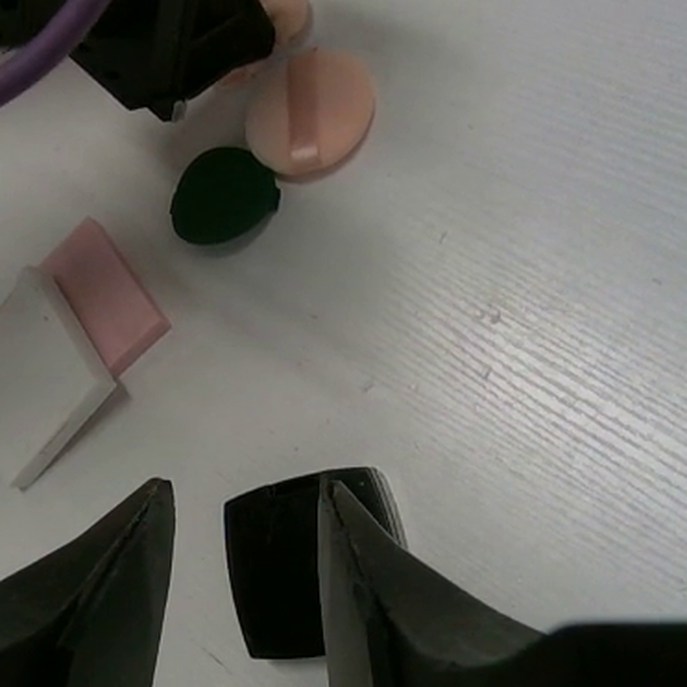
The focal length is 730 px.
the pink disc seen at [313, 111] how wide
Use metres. approximately 0.061 m
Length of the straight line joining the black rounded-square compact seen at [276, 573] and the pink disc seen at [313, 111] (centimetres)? approximately 19.8 cm
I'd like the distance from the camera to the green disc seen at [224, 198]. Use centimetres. approximately 33.0 cm
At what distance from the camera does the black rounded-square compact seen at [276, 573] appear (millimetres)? approximately 276 mm
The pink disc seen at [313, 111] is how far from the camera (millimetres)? approximately 316 mm
